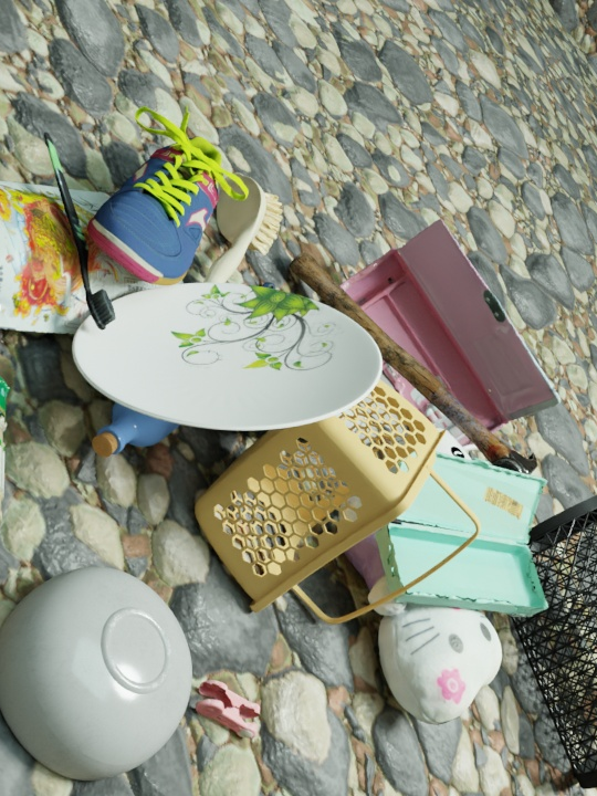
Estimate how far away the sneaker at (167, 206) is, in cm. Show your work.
Edges: (204, 138), (109, 257)
Actual size across the view ≈ 12.7 cm
Size in pixels = √((204 - 109)² + (257 - 138)²) = 152 px
Focal length ≈ 1010 px
Distance = focal length · actual size / size in pixels = 1010 · 12.7 / 152 = 84.4 cm
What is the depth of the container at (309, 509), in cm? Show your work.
Edges: (213, 551), (431, 423)
Actual size across the view ≈ 20.1 cm
Size in pixels = √((431 - 213)² + (551 - 423)²) = 253 px
Distance = focal length · actual size / size in pixels = 1010 · 20.1 / 253 = 80.2 cm
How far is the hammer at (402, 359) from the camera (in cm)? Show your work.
Edges: (294, 259), (525, 472)
Actual size across the view ≈ 32.4 cm
Size in pixels = √((525 - 294)² + (472 - 259)²) = 314 px
Distance = focal length · actual size / size in pixels = 1010 · 32.4 / 314 = 104.2 cm
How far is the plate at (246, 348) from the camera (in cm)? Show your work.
Edges: (73, 357), (380, 357)
Actual size across the view ≈ 23.2 cm
Size in pixels = 380 - 73 = 307 px
Distance = focal length · actual size / size in pixels = 1010 · 23.2 / 307 = 76.3 cm
